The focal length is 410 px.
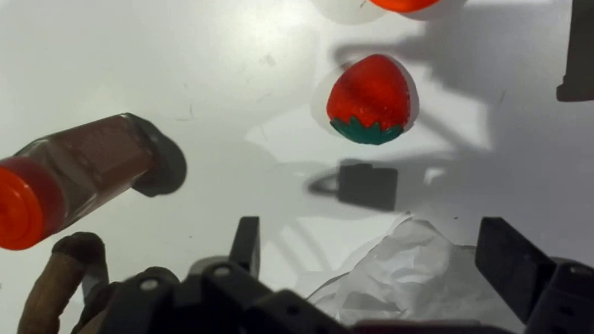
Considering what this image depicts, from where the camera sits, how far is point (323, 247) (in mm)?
287

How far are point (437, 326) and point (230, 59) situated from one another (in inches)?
8.22

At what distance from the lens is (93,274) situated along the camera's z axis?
330 millimetres

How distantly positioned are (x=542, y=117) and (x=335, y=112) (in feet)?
0.400

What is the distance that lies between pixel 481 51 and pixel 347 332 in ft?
0.660

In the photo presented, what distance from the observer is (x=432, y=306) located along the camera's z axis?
8.80 inches

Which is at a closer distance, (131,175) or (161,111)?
(131,175)

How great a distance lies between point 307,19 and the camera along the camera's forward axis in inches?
9.60

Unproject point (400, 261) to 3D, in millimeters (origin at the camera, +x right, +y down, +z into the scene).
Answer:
(64, 58, 252)

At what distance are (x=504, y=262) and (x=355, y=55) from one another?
0.150 metres

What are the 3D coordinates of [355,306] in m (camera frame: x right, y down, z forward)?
(0.035, 0.084, 0.243)

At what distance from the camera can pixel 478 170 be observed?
25.3 centimetres

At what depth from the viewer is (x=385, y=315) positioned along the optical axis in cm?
23.0

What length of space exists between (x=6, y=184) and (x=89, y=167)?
41mm

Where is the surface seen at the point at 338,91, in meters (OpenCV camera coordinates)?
(0.023, -0.041, 0.222)

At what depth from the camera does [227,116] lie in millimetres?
271

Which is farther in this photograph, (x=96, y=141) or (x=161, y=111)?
(x=161, y=111)

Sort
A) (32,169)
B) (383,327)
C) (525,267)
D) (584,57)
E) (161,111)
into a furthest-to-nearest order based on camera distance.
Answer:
1. (161,111)
2. (584,57)
3. (32,169)
4. (525,267)
5. (383,327)

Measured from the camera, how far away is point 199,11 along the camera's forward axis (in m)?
0.254

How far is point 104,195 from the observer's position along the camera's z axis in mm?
229

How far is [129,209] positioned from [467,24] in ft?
0.850

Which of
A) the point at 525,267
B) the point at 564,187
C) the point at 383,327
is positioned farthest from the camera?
the point at 564,187

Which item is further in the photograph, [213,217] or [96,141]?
[213,217]
